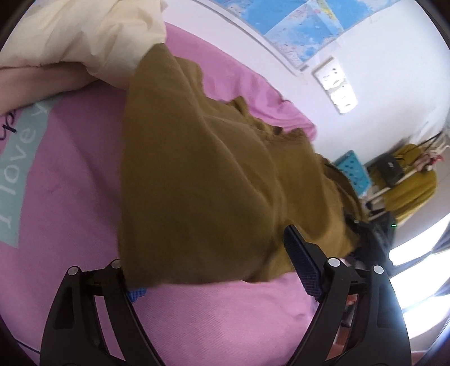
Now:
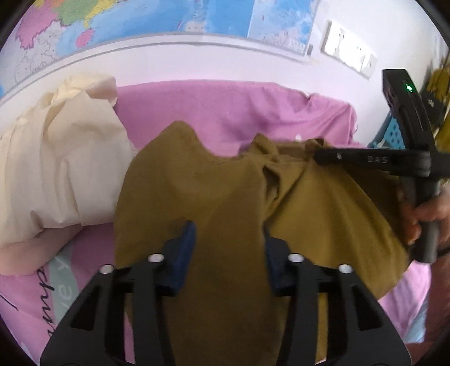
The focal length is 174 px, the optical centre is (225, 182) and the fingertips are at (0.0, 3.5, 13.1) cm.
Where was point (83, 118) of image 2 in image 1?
[144, 9]
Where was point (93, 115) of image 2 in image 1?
[152, 12]
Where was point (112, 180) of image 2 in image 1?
[140, 54]
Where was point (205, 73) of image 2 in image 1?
[219, 43]
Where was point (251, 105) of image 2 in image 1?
[238, 82]
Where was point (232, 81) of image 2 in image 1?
[234, 58]
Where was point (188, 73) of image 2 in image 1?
[208, 36]
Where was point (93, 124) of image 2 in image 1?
[150, 15]
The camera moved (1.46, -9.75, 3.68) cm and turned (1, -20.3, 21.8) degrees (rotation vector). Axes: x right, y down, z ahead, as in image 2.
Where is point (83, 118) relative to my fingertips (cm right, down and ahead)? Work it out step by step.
In image 1: (144, 9)
Lens distortion: too large to triangulate
Depth by eye: about 11.2 cm
Right of the camera: about -13.3 cm
Down from the camera: about -6.0 cm
Offset = (right, down, depth) - fingertips = (-13.3, -6.0, 11.2) - (0.0, 3.5, 13.1) = (-13.3, -9.5, -1.9) cm
Is that point where the fingertips would close? no
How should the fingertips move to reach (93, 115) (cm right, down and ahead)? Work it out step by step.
In image 1: (152, 12)
Lens distortion: too large to triangulate
Depth by eye: about 11.8 cm
Right of the camera: about -12.3 cm
Down from the camera: about -6.3 cm
Offset = (right, down, depth) - fingertips = (-12.3, -6.3, 11.8) - (0.0, 3.5, 13.1) = (-12.3, -9.8, -1.3) cm
Is that point where the fingertips would close? no
